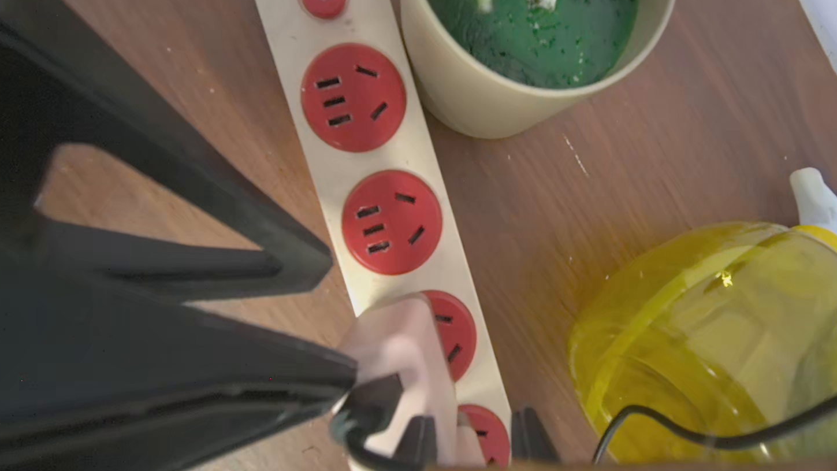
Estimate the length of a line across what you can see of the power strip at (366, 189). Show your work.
Real span ≈ 4.7 cm
Edge pixels: (320, 204), (439, 167)
Apparent span = √((439 - 320)² + (204 - 167)²) = 125 px
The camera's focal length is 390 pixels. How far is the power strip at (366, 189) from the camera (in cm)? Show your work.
Distance = focal length × real span / apparent span = 390 × 4.7 / 125 = 14.7 cm
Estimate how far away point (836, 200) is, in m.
0.21
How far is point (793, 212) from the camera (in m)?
0.23
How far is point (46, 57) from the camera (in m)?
0.07
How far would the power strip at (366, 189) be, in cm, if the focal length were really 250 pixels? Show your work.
Distance = focal length × real span / apparent span = 250 × 4.7 / 125 = 9.4 cm
